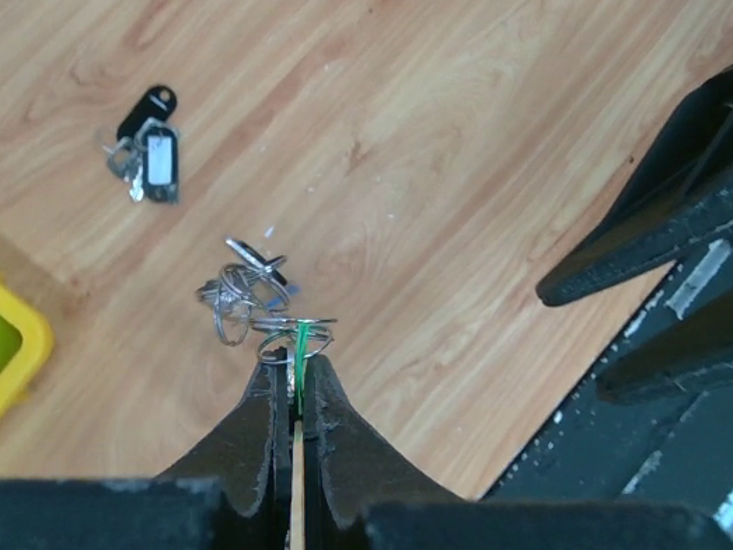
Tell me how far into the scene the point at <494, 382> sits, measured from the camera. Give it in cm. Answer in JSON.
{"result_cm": 39.4}
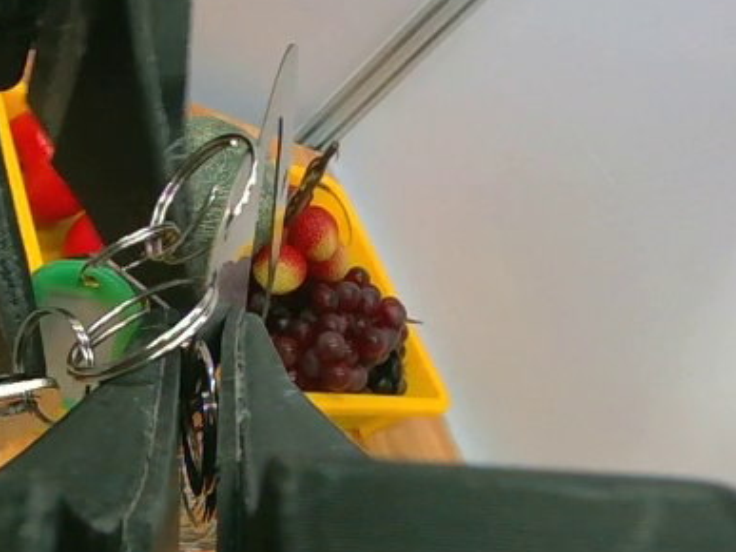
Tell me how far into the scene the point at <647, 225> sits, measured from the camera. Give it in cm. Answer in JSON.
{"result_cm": 74.2}
